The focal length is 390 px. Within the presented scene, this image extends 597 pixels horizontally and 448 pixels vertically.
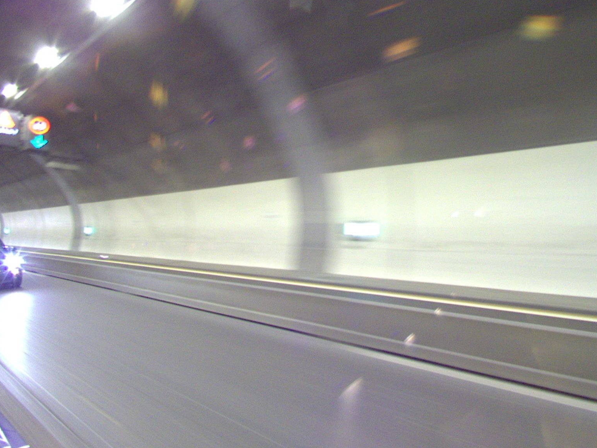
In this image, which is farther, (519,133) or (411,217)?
(411,217)

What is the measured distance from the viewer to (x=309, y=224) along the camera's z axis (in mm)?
12385

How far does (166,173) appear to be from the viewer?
17.0 m

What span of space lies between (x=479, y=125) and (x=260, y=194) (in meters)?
7.46

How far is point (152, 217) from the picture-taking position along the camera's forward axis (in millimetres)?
18965

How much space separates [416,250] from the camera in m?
9.95

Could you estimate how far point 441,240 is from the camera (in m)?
9.55

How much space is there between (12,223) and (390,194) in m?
38.7

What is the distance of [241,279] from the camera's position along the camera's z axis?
11.0 meters

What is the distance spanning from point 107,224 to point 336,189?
16.4m

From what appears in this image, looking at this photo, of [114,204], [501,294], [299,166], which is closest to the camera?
[501,294]

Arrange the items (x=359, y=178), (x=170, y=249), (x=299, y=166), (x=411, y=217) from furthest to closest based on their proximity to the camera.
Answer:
1. (x=170, y=249)
2. (x=299, y=166)
3. (x=359, y=178)
4. (x=411, y=217)

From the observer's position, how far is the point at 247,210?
14.3 m

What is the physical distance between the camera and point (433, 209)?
969 cm

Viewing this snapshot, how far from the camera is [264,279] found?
1088 centimetres

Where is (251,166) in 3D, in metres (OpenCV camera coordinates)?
(-1.65, -1.94, 13.53)

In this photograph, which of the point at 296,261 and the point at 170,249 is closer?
the point at 296,261

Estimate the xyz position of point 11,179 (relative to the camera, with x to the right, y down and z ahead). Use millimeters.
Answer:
(-21975, -3283, 29558)

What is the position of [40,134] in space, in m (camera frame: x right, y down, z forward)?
(-12.00, -4.05, 17.98)

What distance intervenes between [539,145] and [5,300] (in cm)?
1157

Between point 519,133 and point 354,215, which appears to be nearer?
point 519,133

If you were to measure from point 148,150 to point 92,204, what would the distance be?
9.12 meters

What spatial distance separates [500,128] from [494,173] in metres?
0.98
